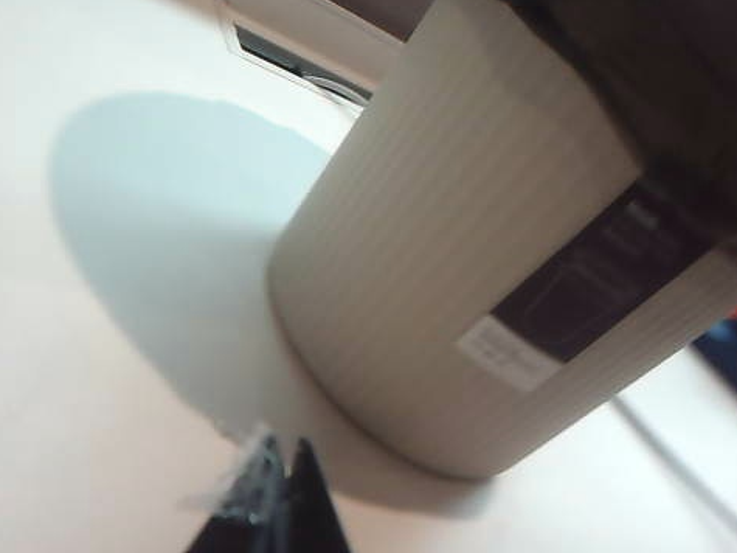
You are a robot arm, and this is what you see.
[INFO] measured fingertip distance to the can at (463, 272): 21 cm
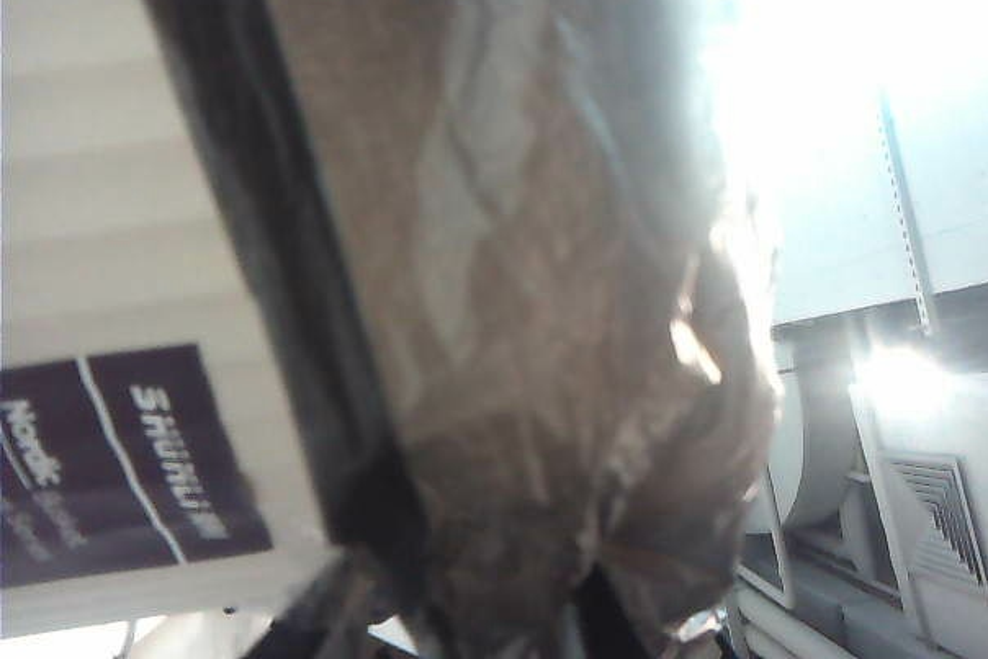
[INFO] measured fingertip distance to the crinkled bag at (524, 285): 4 cm
